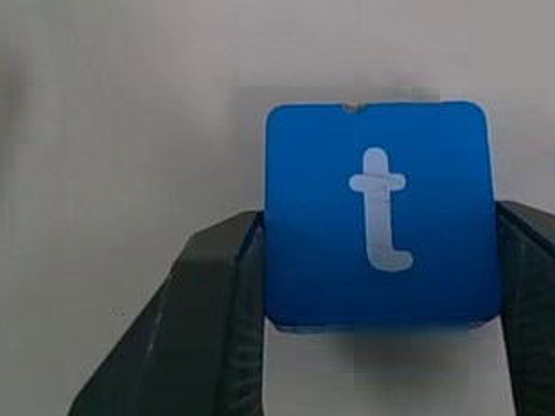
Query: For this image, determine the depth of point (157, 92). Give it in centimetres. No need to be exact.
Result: Depth: 13 centimetres.
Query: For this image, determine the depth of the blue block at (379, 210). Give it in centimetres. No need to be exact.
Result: Depth: 10 centimetres.
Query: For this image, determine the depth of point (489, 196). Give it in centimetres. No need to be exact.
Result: Depth: 10 centimetres.
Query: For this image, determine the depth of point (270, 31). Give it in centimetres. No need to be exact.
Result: Depth: 13 centimetres.
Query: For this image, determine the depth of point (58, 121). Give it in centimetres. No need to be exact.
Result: Depth: 13 centimetres.
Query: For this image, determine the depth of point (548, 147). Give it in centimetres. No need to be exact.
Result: Depth: 12 centimetres.
